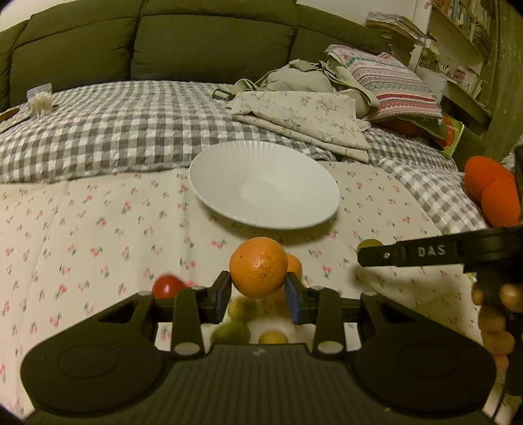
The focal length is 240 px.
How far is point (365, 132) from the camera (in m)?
0.55
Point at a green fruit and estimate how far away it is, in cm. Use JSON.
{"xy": [235, 332], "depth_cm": 18.4}
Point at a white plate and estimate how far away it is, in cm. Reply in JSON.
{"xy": [265, 185], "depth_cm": 37.9}
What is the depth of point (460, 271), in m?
0.28
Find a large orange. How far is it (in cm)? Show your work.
Position in the image: (258, 263)
Edge pixels: (252, 238), (266, 296)
Apparent span = sqrt((266 - 252)^2 + (296 - 238)^2) = 60 px
Real span ≈ 3.8 cm
Depth = focal length * real span / apparent span = 240 * 3.8 / 60 = 15.2 cm
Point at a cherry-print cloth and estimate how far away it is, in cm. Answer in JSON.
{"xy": [80, 245], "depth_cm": 23.6}
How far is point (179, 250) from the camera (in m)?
0.26
